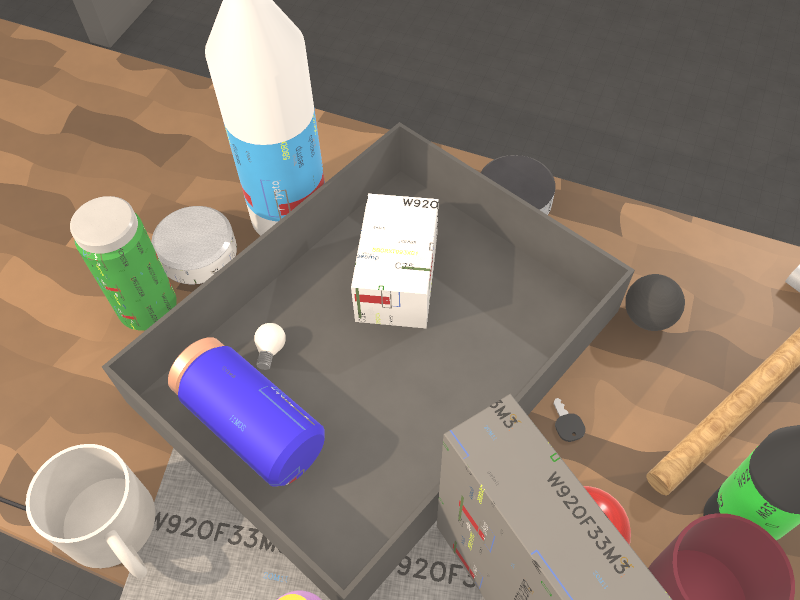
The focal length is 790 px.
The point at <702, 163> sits one hundred seventy-eight centimetres from the camera.
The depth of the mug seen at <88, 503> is seventy-one centimetres.
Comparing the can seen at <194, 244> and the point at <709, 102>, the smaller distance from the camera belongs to the can seen at <194, 244>.
